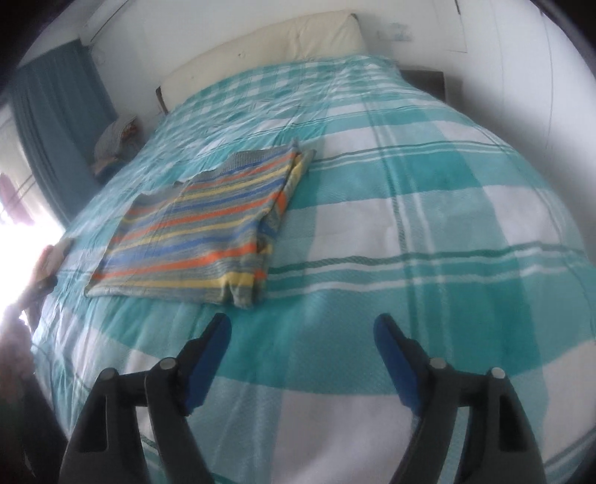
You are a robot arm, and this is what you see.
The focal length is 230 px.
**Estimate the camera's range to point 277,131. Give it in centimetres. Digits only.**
40

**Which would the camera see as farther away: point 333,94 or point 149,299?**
point 333,94

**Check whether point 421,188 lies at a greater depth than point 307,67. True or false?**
False

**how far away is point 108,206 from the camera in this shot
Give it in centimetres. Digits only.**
58

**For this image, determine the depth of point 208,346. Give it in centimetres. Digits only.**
8

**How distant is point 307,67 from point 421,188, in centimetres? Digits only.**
130

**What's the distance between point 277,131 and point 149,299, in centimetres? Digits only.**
37

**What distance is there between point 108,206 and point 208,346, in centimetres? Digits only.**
84

